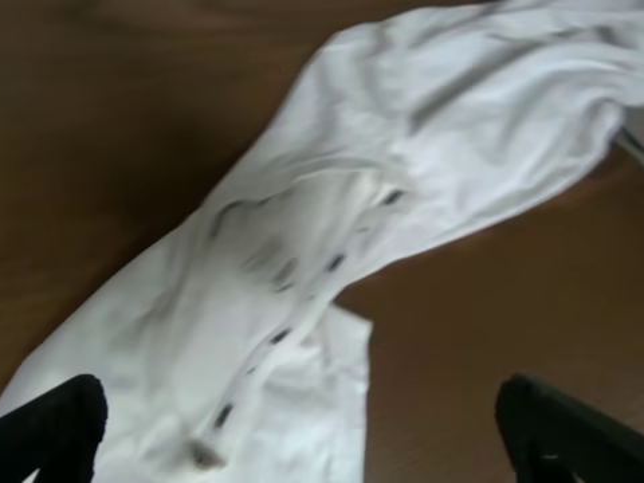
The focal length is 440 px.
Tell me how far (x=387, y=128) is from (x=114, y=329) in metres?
0.220

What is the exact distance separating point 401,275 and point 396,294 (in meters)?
0.014

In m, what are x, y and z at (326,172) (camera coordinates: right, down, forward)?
(0.003, -0.047, 0.297)

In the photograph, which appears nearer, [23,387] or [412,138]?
[23,387]

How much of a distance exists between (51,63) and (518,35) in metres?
0.353

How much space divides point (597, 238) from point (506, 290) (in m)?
0.102

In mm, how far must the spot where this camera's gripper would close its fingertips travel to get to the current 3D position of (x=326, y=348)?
188

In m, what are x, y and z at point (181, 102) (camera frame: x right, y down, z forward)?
(-0.098, -0.096, 0.298)

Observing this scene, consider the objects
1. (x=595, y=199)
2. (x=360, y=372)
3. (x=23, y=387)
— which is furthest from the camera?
(x=595, y=199)

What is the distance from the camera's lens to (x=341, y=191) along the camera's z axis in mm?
293

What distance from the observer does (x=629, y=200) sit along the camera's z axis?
0.380 metres

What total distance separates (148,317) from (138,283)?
2.1 centimetres

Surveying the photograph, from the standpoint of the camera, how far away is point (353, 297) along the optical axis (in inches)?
11.58

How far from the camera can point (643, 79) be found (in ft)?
1.234

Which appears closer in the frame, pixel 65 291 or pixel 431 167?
pixel 65 291

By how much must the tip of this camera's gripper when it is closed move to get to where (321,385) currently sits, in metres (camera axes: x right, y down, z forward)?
(0.004, 0.056, 0.177)

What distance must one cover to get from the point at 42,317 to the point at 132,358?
0.056m

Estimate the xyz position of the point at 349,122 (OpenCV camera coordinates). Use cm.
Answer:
(1.9, -8.3, 30.7)

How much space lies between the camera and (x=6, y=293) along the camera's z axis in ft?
0.788

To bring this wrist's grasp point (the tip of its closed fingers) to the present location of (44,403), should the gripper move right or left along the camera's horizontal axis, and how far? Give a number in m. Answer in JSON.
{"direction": "left", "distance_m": 0.044}

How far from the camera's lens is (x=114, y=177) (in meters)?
0.273

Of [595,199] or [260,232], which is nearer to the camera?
[260,232]

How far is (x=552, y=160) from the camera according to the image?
34.6 cm

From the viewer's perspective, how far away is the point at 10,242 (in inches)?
9.76

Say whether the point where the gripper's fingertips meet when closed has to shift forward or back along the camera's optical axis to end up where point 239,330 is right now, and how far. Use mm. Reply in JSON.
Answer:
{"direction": "forward", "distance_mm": 173}

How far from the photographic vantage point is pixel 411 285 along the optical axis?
0.307m

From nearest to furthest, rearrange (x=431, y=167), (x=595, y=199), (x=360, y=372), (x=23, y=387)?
1. (x=23, y=387)
2. (x=360, y=372)
3. (x=431, y=167)
4. (x=595, y=199)
